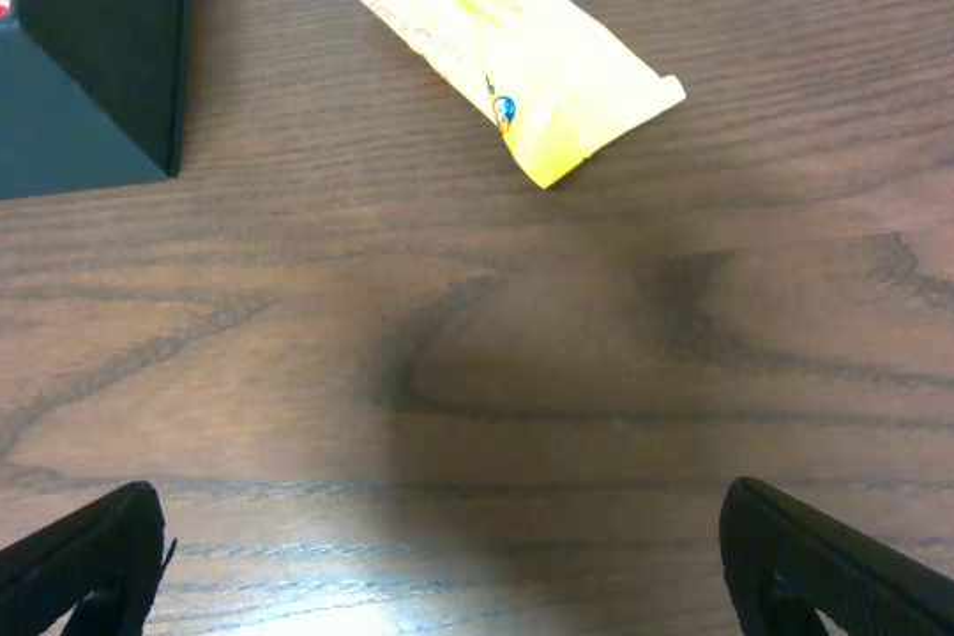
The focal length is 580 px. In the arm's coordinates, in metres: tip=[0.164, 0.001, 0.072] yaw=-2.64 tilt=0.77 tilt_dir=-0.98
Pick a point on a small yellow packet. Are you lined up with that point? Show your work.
Small yellow packet: pixel (550, 76)
Where the gripper would land if lowered vertically: (456, 521)
Error right in the picture ≈ 0.033 m
Error up in the picture ≈ 0.138 m
Picture right, in the arm's axes = (cos(yaw), sin(yaw)) = (cos(-2.64), sin(-2.64)) = (-0.877, -0.481)
Picture up, in the arm's axes = (-sin(yaw), cos(yaw)) = (0.481, -0.877)
Move = error right * picture right + error up * picture up = 0.033 * (-0.877, -0.481) + 0.138 * (0.481, -0.877) = (0.037, -0.137) m
Target = tip + move = (0.164, 0.001) + (0.037, -0.137) = (0.201, -0.136) m
Length of the move = sqrt(0.037^2 + (-0.137)^2) = 0.142 m
Lined up (within 0.02 m)? 0.142 >= 0.02, so no
